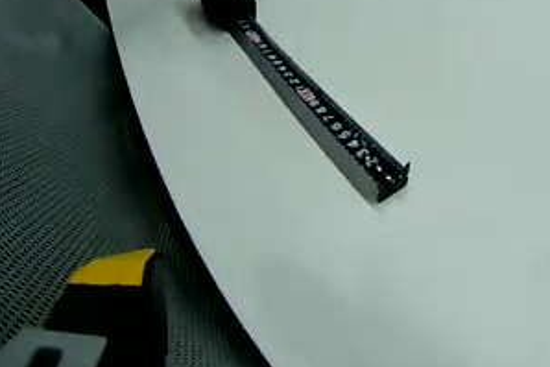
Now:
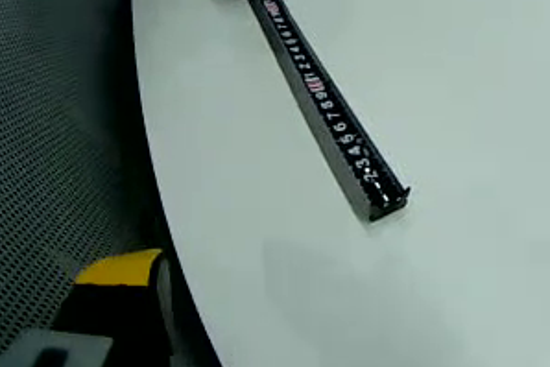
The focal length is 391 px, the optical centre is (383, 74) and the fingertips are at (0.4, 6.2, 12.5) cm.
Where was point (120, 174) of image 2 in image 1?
[132, 194]
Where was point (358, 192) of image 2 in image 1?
[363, 177]
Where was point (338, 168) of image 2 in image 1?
[340, 160]
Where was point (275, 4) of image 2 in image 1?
[257, 33]
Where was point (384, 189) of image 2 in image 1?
[386, 170]
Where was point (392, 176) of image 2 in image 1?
[391, 158]
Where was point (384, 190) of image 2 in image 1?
[386, 172]
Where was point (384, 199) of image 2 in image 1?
[388, 179]
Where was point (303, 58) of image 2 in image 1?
[291, 74]
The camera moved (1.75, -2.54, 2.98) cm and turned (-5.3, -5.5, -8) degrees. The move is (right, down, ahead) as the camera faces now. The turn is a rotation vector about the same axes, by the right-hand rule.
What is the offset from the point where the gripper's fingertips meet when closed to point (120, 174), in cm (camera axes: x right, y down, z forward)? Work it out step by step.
In image 1: (132, 194)
Lens distortion: noticeable, but triangulation still works here
Corrected for the turn = (132, 194) rotated by (5.3, 5.5, 8) degrees = (176, 119)
Shift in x = 176 - 120 = 56 px
Pixels from centre = 176 - 383 = -207 px
Depth = (focal length · move right - pixels from centre · move ahead) / shift = (391 · 1.75 - (-207) · 2.98) / 56 = (684.25 - (-616.86)) / 56 = 1301.11 / 56 = 23.2 cm
Right of the camera ≈ -19.2 cm
Down from the camera ≈ 7.3 cm
From the fingertips = (right, down, depth) - fingertips = (-19.2, 7.3, 23.2) - (0.4, 6.2, 12.5) = (-19.6, 1.1, 10.7) cm
Between the fingers? no
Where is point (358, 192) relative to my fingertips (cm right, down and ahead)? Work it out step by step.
In image 1: (363, 177)
Lens distortion: small
Corrected for the turn = (363, 177) rotated by (5.3, 5.5, 8) degrees = (389, 138)
Shift in y = 138 - 192 = -54 px
Pixels from centre = 138 - 74 = 64 px
Depth = (focal length · move down - pixels from centre · move ahead) / shift = (391 · (-2.54) - 64 · 2.98) / (-54) = (-993.14 - 190.72) / (-54) = -1183.86 / (-54) = 21.9 cm
Right of the camera ≈ -1.4 cm
Down from the camera ≈ 6.9 cm
From the fingertips = (right, down, depth) - fingertips = (-1.4, 6.9, 21.9) - (0.4, 6.2, 12.5) = (-1.8, 0.7, 9.4) cm
Between the fingers? no
